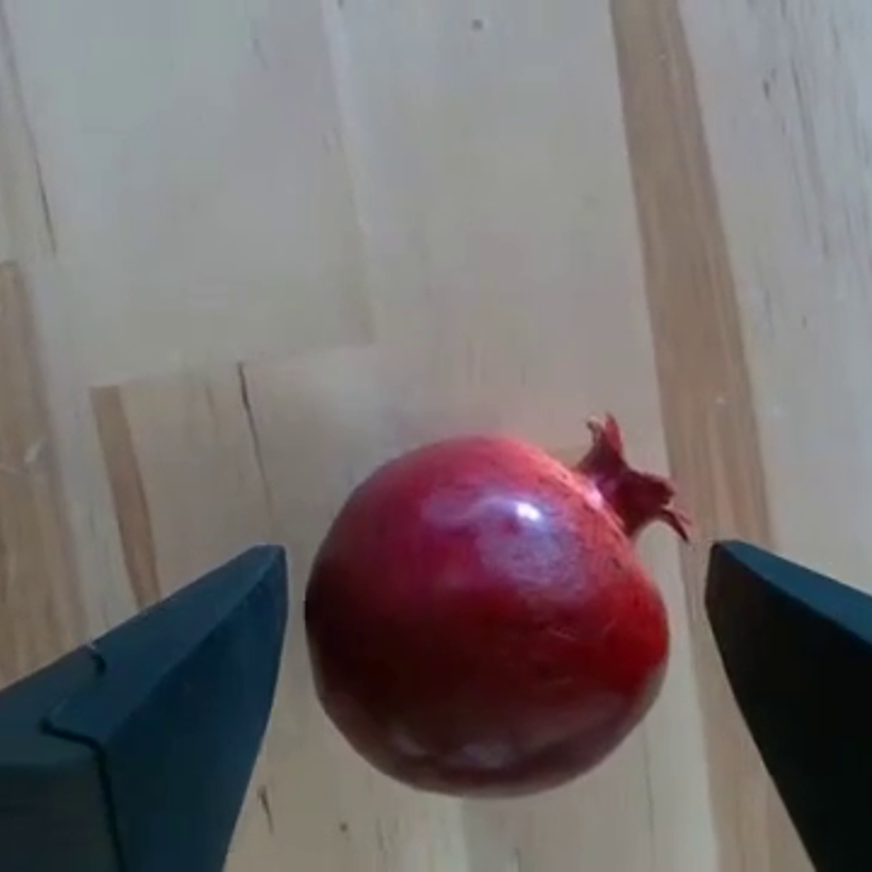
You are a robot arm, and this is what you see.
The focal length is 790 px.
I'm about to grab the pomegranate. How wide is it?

approximately 4.8 centimeters

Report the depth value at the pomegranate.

approximately 9.6 centimeters

